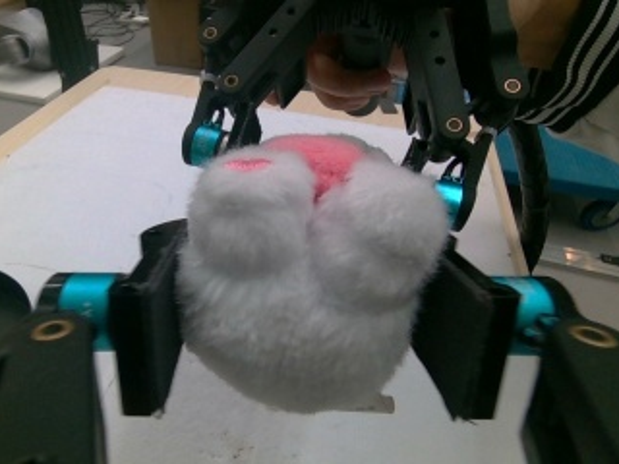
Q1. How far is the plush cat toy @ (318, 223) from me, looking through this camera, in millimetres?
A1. 75 mm, roughly.

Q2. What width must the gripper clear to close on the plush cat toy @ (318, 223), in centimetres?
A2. Somewhere near 4.6 cm.

